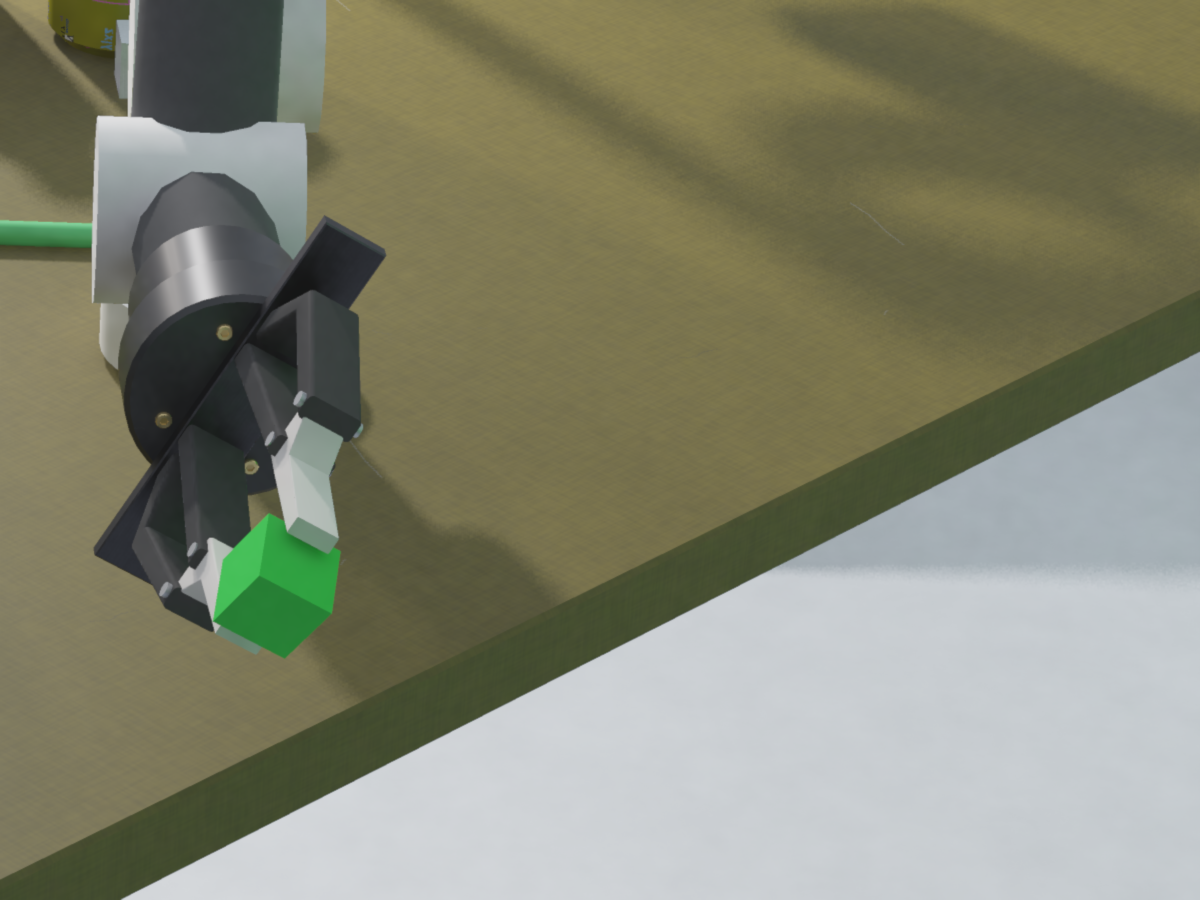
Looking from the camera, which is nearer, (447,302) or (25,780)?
(25,780)

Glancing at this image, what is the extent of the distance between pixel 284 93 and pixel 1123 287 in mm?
380

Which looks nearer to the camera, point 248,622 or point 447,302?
point 248,622

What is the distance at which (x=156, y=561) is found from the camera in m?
1.396

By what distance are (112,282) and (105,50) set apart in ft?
1.530

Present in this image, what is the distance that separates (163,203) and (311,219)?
35.2 cm

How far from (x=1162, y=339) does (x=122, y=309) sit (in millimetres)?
421

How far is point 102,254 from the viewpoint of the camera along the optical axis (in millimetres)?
1524

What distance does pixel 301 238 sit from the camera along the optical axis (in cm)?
153.0

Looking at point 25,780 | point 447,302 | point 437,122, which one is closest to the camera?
point 25,780

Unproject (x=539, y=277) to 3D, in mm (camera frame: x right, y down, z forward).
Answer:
(-23, -67, 1834)

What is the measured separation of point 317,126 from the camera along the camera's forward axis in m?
1.688

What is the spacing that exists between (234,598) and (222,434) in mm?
125

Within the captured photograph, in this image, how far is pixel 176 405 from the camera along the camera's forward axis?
4.691ft

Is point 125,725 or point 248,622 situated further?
point 125,725

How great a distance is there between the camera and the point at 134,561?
1445 mm

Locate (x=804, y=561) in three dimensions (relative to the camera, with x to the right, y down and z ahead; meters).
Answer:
(0.148, 0.080, 3.421)

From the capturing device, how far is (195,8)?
1549mm

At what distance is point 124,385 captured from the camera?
4.684ft

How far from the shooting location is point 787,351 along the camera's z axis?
1794 mm

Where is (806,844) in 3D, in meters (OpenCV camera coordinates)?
(0.134, 0.256, 3.080)

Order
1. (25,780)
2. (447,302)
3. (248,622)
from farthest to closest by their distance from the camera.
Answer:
(447,302) > (25,780) > (248,622)

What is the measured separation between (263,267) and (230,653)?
0.172 m
